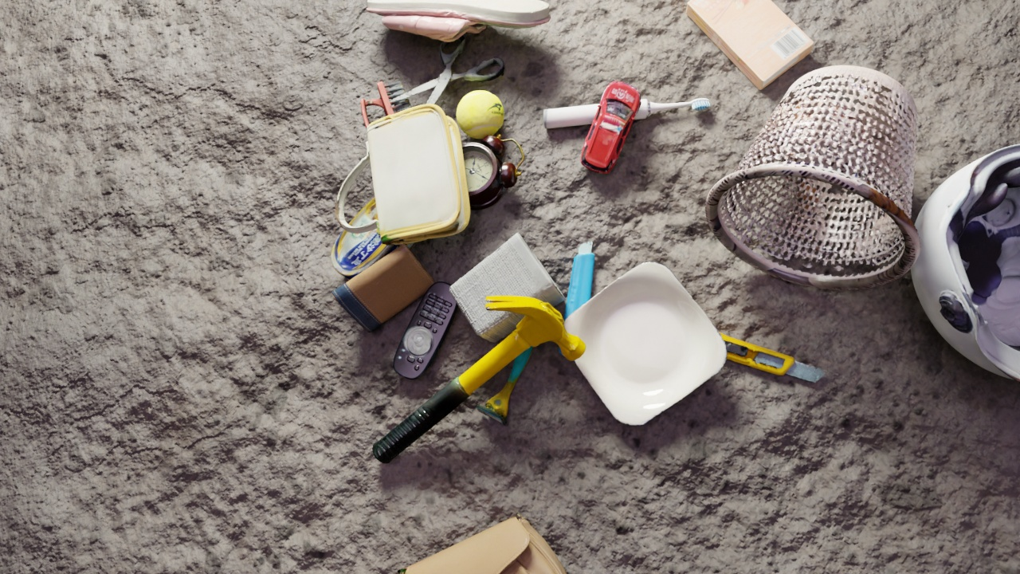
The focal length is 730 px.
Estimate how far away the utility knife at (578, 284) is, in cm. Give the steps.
Edges: (585, 242), (573, 313)
Real size across the line of sight ≈ 9.4 cm
Apparent size = √((585 − 573)² + (313 − 242)²) = 72 px
Depth = focal length × real size / apparent size = 730 × 9.4 / 72 = 95.3 cm
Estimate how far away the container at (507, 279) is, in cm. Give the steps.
Edges: (466, 319), (542, 264)
Real size across the line of sight ≈ 11.9 cm
Apparent size = √((542 − 466)² + (319 − 264)²) = 94 px
Depth = focal length × real size / apparent size = 730 × 11.9 / 94 = 92.4 cm
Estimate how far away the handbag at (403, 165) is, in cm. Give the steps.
Edges: (410, 106), (410, 243)
Real size across the line of sight ≈ 17.8 cm
Apparent size = 243 − 106 = 137 px
Depth = focal length × real size / apparent size = 730 × 17.8 / 137 = 94.8 cm
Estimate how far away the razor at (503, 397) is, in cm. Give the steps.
Edges: (532, 348), (481, 412)
Real size across the line of sight ≈ 10.4 cm
Apparent size = √((532 − 481)² + (412 − 348)²) = 82 px
Depth = focal length × real size / apparent size = 730 × 10.4 / 82 = 92.6 cm
